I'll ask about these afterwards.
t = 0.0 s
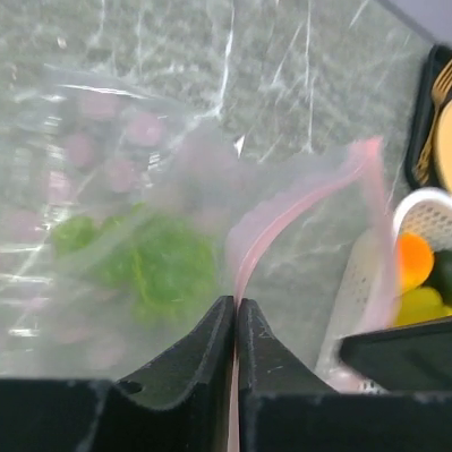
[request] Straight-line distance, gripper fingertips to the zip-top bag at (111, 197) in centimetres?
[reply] 25.6 cm
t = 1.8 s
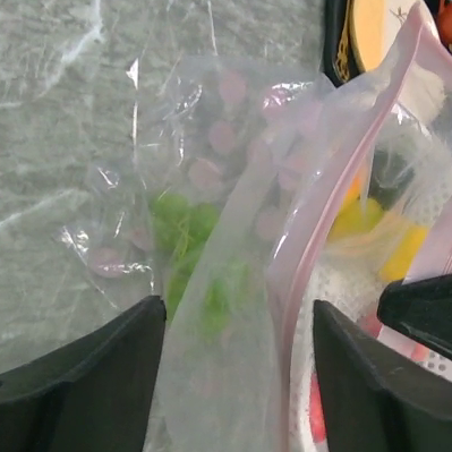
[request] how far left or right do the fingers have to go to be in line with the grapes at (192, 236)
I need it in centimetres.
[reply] left 5.1 cm
